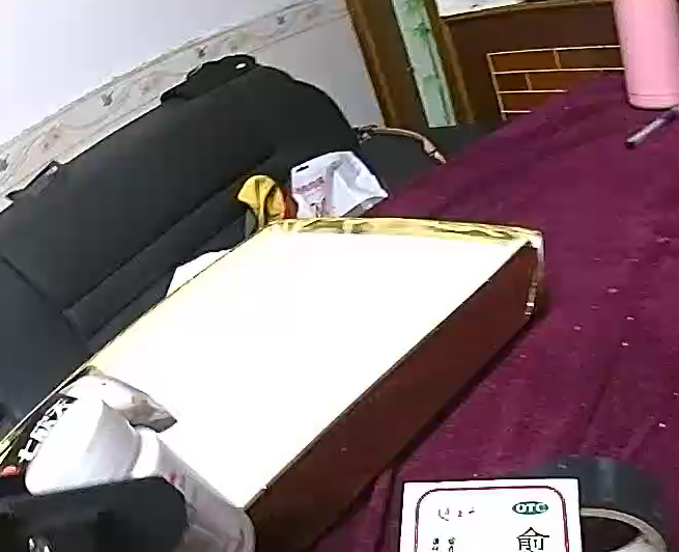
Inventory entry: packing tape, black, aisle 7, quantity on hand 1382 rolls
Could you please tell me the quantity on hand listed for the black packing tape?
1382 rolls
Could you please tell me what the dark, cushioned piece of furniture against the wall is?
A black sofa
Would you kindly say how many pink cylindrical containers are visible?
There is one pink cylindrical container.
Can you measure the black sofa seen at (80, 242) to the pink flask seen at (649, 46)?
1027 mm
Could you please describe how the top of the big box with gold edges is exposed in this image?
Overexposed, washed out to white
